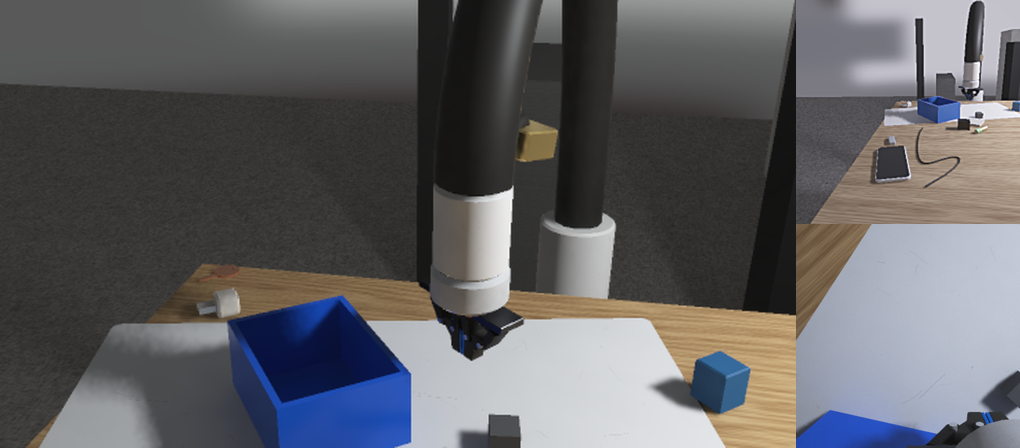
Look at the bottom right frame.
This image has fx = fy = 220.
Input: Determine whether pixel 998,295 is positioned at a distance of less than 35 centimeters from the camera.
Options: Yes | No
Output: Yes
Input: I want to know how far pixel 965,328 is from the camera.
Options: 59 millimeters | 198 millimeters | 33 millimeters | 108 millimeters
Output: 198 millimeters
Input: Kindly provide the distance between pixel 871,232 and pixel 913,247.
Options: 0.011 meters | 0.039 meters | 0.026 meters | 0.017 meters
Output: 0.039 meters
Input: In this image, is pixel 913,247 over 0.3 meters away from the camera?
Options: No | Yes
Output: No
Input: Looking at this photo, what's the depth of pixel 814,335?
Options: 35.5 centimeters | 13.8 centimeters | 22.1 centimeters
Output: 22.1 centimeters
